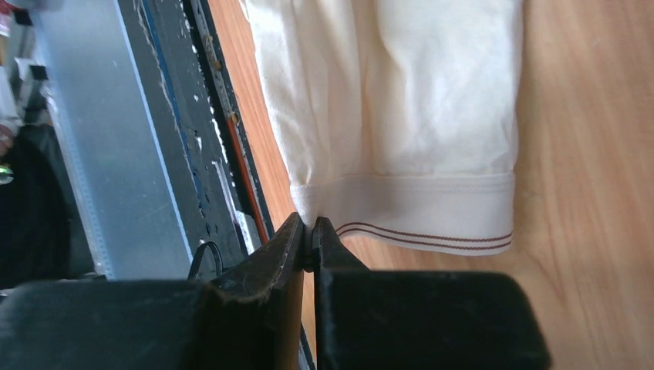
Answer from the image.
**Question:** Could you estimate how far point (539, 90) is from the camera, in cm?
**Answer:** 13.9 cm.

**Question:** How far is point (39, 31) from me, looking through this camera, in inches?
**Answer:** 24.3 in.

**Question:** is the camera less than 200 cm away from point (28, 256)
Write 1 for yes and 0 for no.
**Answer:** 1

